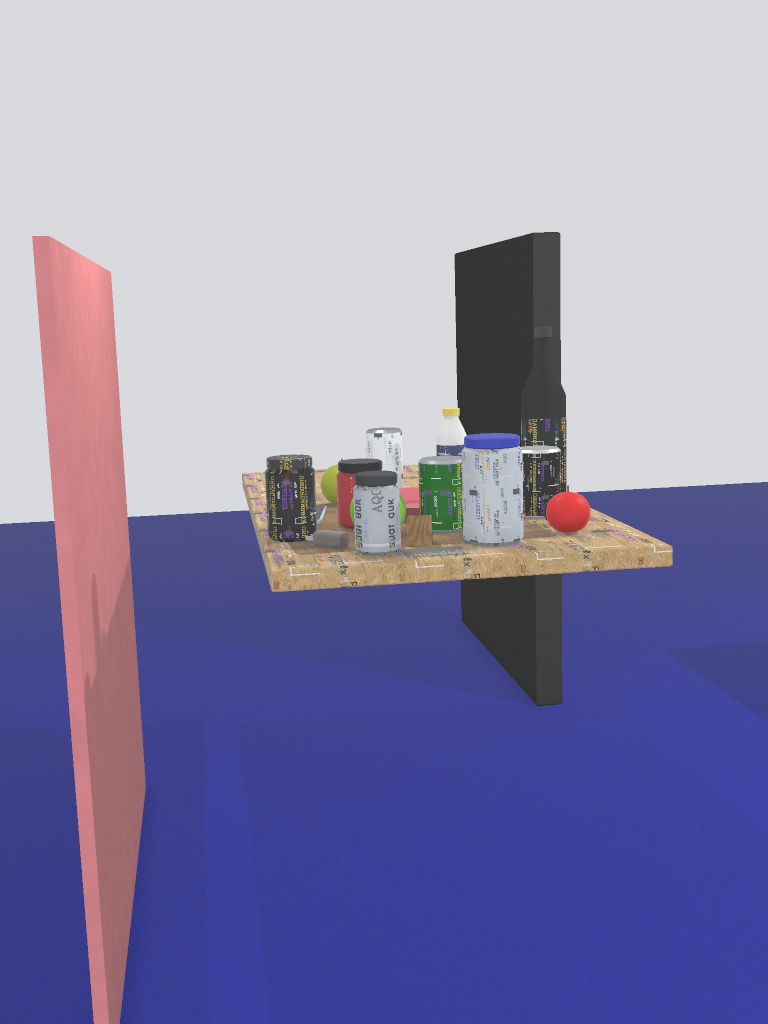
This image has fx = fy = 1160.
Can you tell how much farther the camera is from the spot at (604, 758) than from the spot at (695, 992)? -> Looks like 93 centimeters.
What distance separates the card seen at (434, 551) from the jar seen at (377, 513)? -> About 10 centimeters.
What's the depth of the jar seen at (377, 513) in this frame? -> It's 158 centimeters away.
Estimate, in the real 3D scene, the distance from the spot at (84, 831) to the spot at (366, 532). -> I get 55 centimeters.
